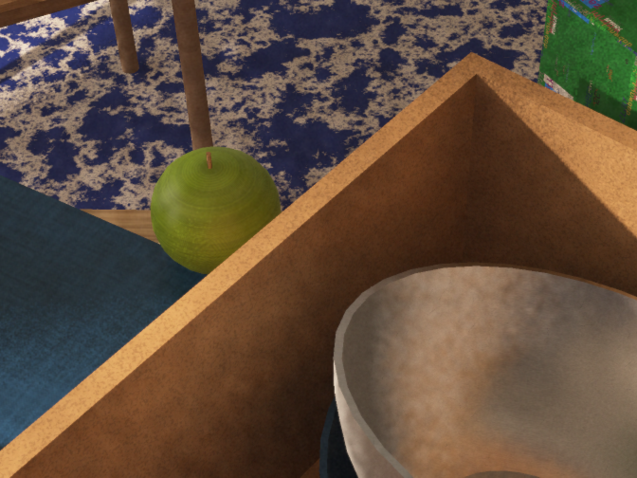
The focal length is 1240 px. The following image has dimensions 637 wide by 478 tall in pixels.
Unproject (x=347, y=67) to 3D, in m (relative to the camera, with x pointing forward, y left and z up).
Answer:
(2.020, -0.047, 0.279)

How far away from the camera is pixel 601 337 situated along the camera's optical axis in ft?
1.704

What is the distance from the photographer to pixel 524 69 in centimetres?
200.3

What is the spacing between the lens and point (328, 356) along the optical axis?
554 millimetres

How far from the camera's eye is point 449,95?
0.527 meters

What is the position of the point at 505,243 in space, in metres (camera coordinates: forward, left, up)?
(0.593, -0.090, -0.002)

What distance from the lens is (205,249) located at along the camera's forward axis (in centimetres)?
64.9

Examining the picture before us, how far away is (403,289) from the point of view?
0.487 metres

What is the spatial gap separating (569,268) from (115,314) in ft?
0.815

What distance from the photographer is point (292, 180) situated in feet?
6.056

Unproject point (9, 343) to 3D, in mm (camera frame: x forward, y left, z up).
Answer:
(660, 165, -56)

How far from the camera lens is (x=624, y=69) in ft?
1.743

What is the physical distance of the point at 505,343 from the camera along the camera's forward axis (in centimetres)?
51.9

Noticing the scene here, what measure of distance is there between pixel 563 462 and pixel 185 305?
0.173 meters

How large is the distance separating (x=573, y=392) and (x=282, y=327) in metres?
0.126

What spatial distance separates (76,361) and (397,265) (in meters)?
0.191
